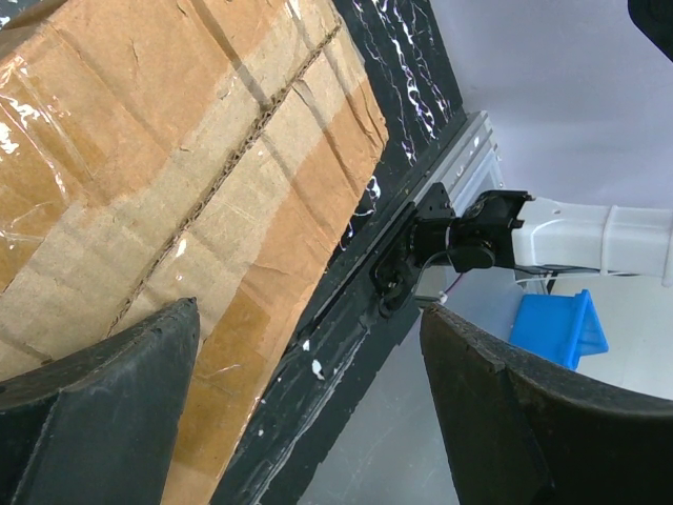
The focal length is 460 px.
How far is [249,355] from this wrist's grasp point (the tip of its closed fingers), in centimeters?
3.6

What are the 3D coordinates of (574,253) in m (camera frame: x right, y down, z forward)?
(0.242, 0.001, 0.473)

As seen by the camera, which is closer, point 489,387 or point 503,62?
point 489,387

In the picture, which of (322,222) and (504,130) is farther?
(504,130)

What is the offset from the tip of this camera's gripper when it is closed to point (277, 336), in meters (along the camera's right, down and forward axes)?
(-0.014, 0.014, 0.030)

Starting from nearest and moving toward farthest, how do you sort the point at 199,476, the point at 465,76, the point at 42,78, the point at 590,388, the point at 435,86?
the point at 590,388 < the point at 42,78 < the point at 199,476 < the point at 435,86 < the point at 465,76

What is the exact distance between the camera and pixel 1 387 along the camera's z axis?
75 mm

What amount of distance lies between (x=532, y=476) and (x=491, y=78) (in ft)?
2.417

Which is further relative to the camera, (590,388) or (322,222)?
(322,222)

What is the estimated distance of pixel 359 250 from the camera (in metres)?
0.541

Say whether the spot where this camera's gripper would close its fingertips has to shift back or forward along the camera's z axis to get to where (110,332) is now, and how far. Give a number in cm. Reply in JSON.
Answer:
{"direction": "back", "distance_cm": 2.6}

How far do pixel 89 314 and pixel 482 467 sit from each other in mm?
103

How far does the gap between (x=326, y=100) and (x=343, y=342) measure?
368 mm

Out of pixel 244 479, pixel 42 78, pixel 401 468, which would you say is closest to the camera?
pixel 42 78

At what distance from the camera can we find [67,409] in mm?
70

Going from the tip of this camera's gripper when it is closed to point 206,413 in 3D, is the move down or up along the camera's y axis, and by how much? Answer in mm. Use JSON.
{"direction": "down", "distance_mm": 37}

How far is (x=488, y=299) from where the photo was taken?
2.592 ft

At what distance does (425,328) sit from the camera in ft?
0.475

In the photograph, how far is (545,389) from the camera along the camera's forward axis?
77mm

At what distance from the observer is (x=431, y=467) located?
66.0 cm

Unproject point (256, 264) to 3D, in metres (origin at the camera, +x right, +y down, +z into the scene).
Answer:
(-0.030, 0.005, 0.168)

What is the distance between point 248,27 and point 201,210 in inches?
2.70

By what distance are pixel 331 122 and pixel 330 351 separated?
0.350 m

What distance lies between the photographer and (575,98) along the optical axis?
66.9 cm

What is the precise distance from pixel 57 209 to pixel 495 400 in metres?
0.111

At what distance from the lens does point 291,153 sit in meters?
0.179

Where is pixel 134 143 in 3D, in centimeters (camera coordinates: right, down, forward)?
(-5.8, -3.1, 12.7)
